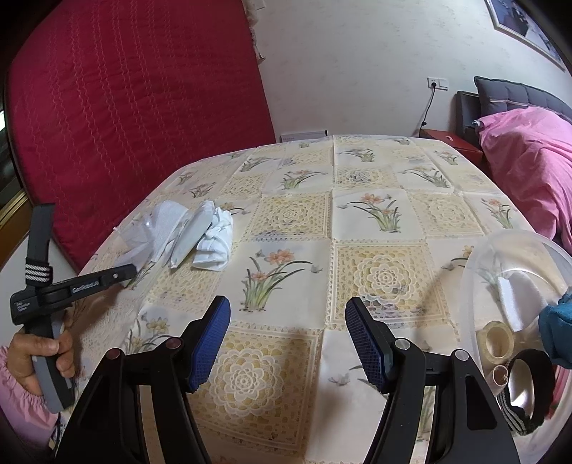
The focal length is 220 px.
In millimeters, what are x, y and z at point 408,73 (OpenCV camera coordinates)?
(884, -1222, 1053)

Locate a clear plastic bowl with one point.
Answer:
(479, 271)

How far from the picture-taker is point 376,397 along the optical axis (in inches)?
4.19

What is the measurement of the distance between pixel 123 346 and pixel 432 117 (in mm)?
1937

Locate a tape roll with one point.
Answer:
(494,338)

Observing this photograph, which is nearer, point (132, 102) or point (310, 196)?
point (310, 196)

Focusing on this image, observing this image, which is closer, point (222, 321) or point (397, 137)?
point (222, 321)

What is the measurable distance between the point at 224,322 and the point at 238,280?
0.105 metres

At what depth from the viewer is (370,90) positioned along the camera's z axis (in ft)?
4.124

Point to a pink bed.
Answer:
[528, 150]

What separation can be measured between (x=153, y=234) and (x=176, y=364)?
0.278m

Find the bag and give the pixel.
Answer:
[142, 235]

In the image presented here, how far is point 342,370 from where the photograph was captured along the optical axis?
12.8 centimetres

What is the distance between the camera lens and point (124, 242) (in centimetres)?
32.5

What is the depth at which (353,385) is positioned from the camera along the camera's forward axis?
0.118 meters

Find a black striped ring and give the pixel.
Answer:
(526, 385)

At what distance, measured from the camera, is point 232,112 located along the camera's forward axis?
112.9 centimetres

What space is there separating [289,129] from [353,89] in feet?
2.087

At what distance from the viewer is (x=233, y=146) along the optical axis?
116.8 cm

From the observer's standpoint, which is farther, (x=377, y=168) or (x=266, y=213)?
(x=377, y=168)

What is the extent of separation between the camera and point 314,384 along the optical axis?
0.407 feet

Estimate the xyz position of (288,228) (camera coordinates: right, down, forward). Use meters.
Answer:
(0.002, -0.016, 0.256)

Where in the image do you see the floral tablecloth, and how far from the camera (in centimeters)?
(357, 213), 25.1 centimeters
